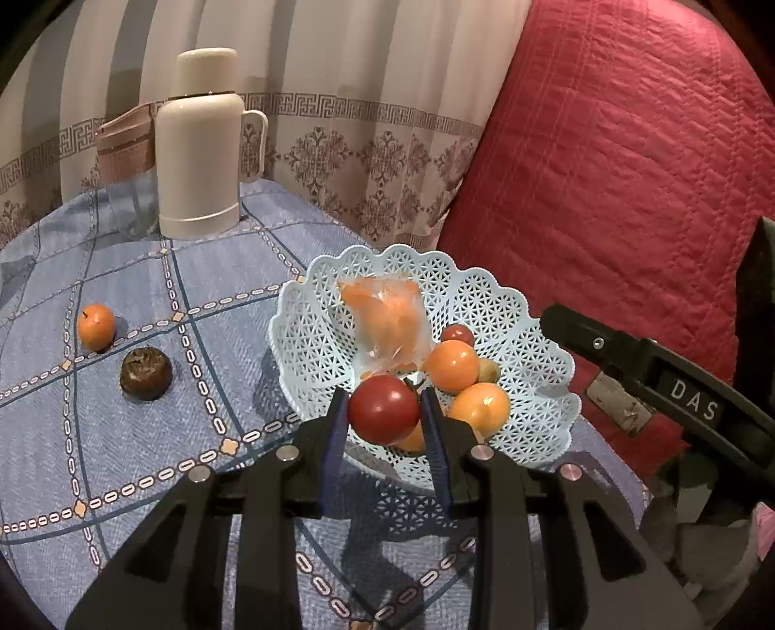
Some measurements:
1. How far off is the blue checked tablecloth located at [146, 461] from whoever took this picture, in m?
I'd say 0.125 m.
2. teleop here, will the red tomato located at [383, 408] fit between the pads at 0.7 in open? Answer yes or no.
No
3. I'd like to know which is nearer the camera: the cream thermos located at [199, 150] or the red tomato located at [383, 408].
Pretty sure it's the red tomato.
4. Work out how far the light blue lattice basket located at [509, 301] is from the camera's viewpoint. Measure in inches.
Approximately 10.1 in.
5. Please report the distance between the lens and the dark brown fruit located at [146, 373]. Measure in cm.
Roughly 15.1 cm.
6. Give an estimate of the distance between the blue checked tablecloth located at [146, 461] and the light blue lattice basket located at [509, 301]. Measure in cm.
Looks like 31.1 cm.
